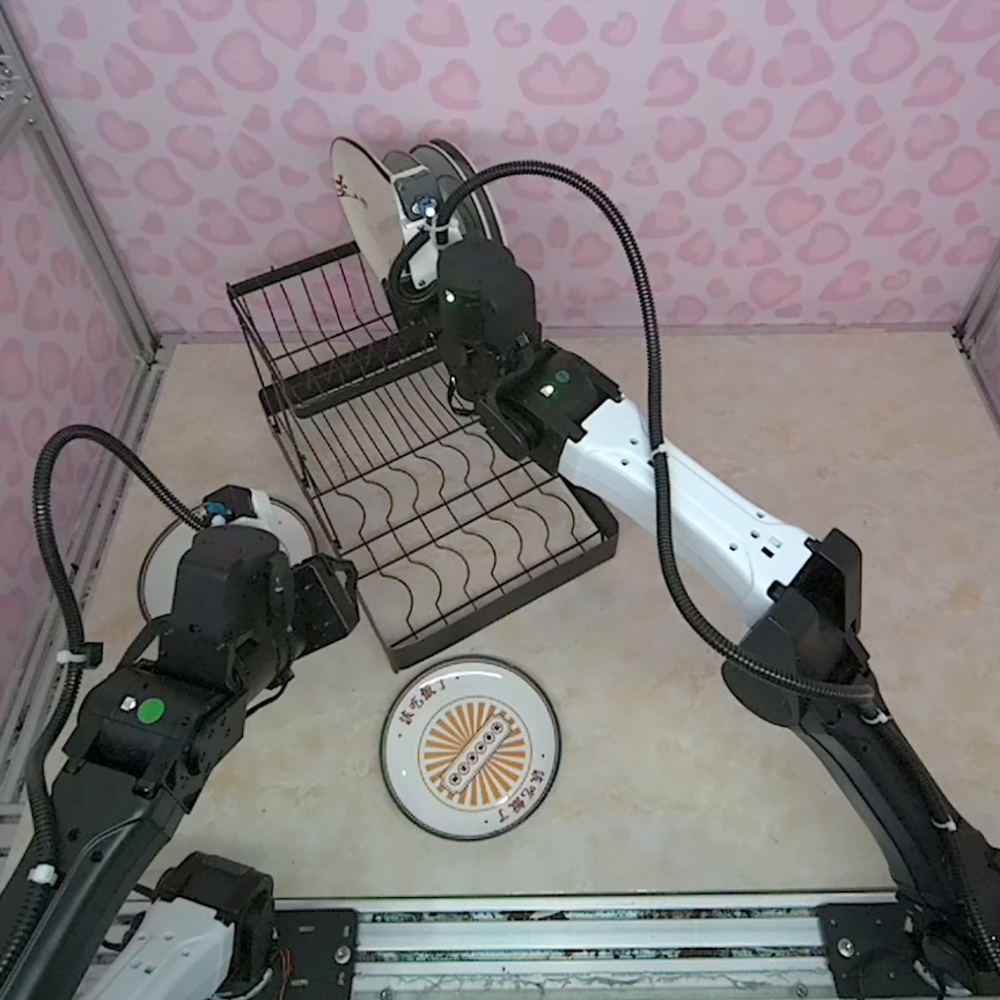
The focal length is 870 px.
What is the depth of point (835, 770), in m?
0.65
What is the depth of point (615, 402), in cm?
63.6
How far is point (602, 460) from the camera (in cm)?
61.3
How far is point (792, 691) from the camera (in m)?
0.58
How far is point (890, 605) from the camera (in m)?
0.97
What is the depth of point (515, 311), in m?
0.61
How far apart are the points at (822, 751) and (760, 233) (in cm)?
71.3
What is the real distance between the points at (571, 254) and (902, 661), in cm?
63.3
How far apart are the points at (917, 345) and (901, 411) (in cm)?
13.4
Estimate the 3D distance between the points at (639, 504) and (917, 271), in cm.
79.0
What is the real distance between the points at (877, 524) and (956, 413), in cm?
22.9
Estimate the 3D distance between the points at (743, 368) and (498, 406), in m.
0.66
